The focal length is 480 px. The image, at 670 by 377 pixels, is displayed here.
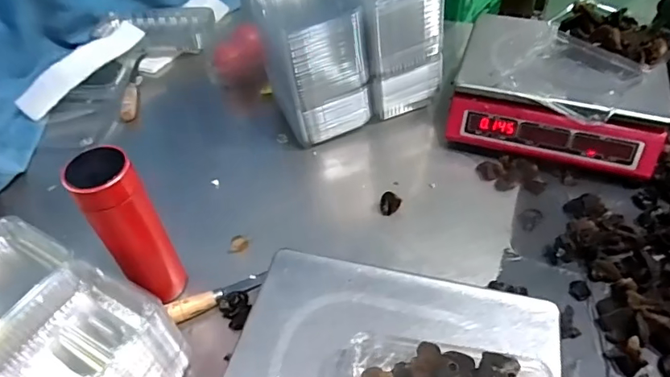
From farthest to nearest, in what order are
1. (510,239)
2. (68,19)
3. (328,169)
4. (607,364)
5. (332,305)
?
1. (68,19)
2. (328,169)
3. (510,239)
4. (607,364)
5. (332,305)

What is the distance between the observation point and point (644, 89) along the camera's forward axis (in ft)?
2.175

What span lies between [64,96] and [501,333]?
0.823 metres

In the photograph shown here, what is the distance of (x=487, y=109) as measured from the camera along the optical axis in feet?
2.351

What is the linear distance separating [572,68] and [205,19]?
2.321ft

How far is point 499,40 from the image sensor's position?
0.775 metres

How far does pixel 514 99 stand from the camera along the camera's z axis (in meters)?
0.681

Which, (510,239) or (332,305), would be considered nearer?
(332,305)

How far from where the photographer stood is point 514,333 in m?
0.458

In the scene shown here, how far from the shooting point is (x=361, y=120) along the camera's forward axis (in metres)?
0.802

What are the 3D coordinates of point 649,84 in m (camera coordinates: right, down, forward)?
(0.435, -0.143, 0.661)

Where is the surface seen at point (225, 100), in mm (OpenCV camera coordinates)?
(-210, -170, 929)

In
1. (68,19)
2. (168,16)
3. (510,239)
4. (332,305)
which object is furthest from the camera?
(168,16)

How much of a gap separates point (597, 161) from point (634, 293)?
21.4 centimetres

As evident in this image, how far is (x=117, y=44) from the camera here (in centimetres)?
93.8

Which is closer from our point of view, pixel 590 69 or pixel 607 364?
pixel 607 364

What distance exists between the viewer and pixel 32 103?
0.867 m

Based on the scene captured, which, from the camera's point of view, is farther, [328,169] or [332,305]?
[328,169]

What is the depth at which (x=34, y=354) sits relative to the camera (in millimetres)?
495

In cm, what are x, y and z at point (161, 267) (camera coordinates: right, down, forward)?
(-21.2, 9.7, 59.8)

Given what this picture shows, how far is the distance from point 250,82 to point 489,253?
0.526 metres

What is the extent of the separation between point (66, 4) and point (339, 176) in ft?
2.135

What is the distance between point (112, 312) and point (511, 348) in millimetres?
406
